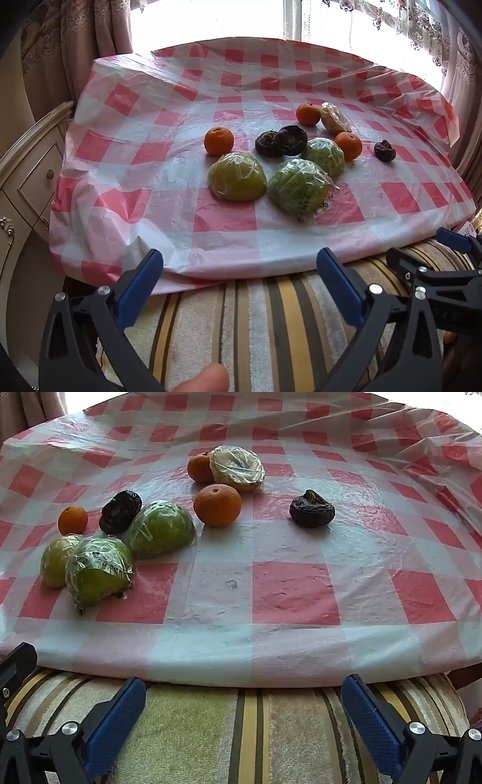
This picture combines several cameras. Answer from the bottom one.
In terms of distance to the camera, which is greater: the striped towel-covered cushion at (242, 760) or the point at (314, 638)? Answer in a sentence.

Checking the striped towel-covered cushion at (242, 760) against the point at (314, 638), the farther from the camera turns out to be the point at (314, 638).

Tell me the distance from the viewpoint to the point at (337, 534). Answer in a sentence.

The depth of the point at (337, 534) is 0.201 metres.

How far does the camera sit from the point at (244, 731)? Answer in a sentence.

From the lens, the point at (244, 731) is about 0.095 metres away.

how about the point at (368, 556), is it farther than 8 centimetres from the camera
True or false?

True.

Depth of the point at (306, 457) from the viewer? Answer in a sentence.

The range from the camera to the point at (306, 457) is 0.350 metres.

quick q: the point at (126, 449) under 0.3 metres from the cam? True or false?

False.

